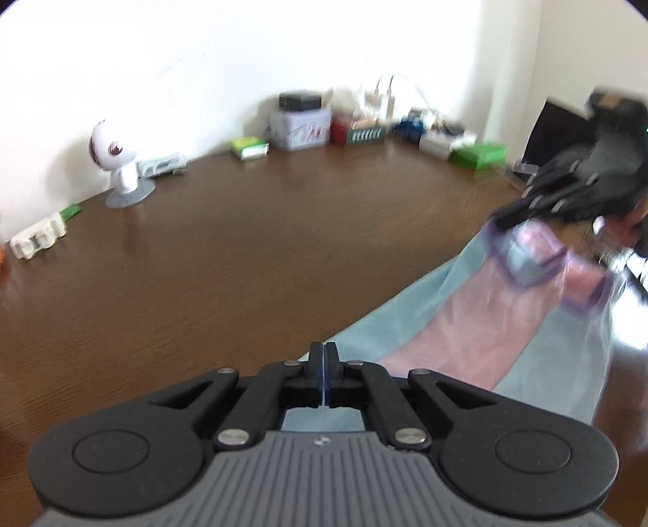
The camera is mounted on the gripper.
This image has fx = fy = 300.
Operator: Looking from the camera, how much further away is the green box at (478, 156) than the brown table at (243, 264)?
Robot: Approx. 203 mm
